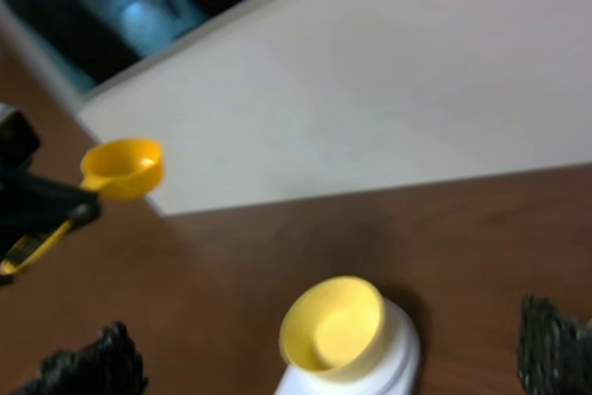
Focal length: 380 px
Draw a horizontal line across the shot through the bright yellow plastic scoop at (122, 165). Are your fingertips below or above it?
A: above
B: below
B: below
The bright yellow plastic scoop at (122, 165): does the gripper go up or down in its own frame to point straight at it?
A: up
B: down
B: down
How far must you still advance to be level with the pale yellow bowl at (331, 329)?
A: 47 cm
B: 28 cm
B: 28 cm
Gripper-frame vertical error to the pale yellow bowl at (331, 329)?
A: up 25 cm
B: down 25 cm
B: down 25 cm
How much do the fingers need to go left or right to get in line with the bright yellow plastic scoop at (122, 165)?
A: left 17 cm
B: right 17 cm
A: left 17 cm
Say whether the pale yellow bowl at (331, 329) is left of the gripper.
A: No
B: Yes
A: No
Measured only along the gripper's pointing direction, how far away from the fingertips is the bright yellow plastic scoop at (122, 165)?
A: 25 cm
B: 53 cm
A: 25 cm
